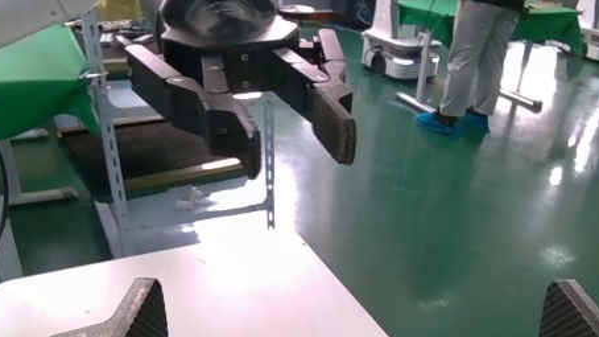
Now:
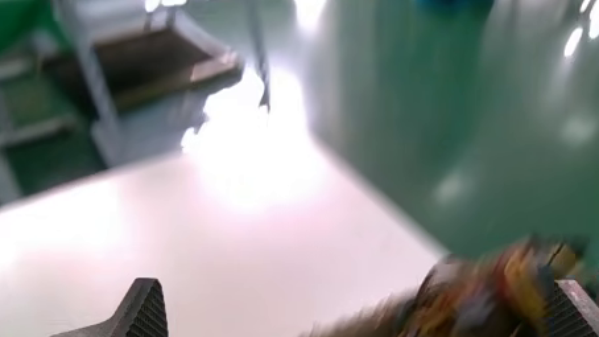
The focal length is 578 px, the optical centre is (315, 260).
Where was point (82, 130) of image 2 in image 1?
[86, 203]
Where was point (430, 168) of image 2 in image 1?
[416, 281]
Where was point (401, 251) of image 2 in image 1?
out of view
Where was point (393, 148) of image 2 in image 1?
[383, 257]
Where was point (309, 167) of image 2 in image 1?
[310, 278]
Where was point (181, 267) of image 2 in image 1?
out of view
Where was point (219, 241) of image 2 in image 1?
out of view
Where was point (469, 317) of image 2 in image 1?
out of view
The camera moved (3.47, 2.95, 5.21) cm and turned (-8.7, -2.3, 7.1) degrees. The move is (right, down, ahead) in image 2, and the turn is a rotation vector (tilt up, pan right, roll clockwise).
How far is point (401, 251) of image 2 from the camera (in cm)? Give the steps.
In image 1: out of view, so can't triangulate
Depth by eye ≈ 75.7 cm
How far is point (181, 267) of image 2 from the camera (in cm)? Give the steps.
In image 1: out of view, so can't triangulate
Depth by eye ≈ 78.5 cm
